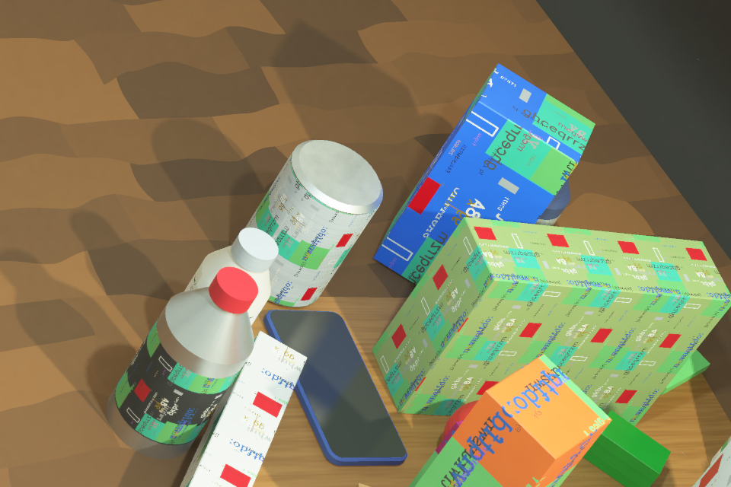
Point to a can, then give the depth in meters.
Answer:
(315, 218), 1.967 meters

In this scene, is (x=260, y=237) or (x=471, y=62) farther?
(x=471, y=62)

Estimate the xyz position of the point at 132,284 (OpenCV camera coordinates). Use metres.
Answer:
(-0.168, 0.030, 1.971)

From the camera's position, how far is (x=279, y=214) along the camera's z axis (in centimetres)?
198.3

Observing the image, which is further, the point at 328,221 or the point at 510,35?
the point at 510,35

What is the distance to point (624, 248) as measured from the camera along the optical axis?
6.625ft

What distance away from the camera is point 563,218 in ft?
7.49

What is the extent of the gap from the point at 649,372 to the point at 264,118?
37.3 centimetres

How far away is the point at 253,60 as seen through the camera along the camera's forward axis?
223.4cm

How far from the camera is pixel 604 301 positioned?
198.3 cm

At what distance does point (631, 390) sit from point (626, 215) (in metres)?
0.28

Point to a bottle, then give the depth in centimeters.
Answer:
(184, 367), 180.3 centimeters

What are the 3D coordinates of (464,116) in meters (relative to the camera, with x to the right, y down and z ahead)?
(0.075, -0.096, 2.076)

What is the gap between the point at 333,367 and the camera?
1.99 metres

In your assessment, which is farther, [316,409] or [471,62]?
[471,62]

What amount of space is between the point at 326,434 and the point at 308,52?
1.473ft

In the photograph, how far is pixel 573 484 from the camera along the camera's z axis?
6.697ft

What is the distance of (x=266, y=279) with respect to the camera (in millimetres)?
1885

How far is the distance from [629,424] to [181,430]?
1.307 feet
